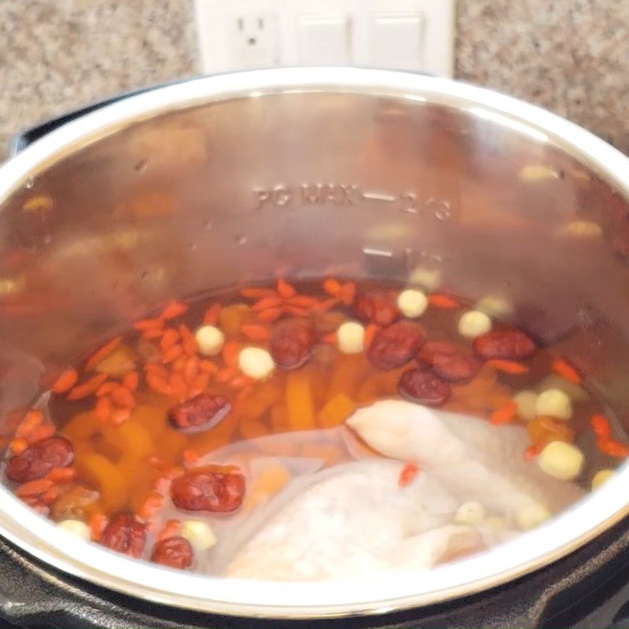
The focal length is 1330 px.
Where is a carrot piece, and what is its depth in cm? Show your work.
Position in the image: (299, 401)
Endpoints: (296, 371), (303, 429)
Size in pixels = √((303 - 296)² + (429 - 371)²) = 58 px
Physical size ≈ 2.5 cm
Depth = focal length × physical size / size in pixels = 1330 × 2.5 / 58 = 57.3 cm
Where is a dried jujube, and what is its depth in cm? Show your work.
Position in the image: (208, 491)
Endpoints: (171, 492), (244, 491)
Size in pixels = √((244 - 171)² + (492 - 491)²) = 73 px
Physical size ≈ 2.9 cm
Depth = focal length × physical size / size in pixels = 1330 × 2.9 / 73 = 52.8 cm
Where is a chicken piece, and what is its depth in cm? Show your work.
Position in the image: (465, 456)
Endpoints: (356, 411), (573, 501)
Size in pixels = √((573 - 356)² + (501 - 411)²) = 235 px
Physical size ≈ 9.5 cm
Depth = focal length × physical size / size in pixels = 1330 × 9.5 / 235 = 53.8 cm
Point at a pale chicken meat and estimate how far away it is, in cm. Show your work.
Position in the image: (395, 510)
Endpoints: (222, 554), (574, 485)
Size in pixels = √((574 - 222)² + (554 - 485)²) = 359 px
Physical size ≈ 13.9 cm
Depth = focal length × physical size / size in pixels = 1330 × 13.9 / 359 = 51.5 cm
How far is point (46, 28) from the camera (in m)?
0.57
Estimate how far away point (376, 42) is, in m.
0.57
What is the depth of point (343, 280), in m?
0.62
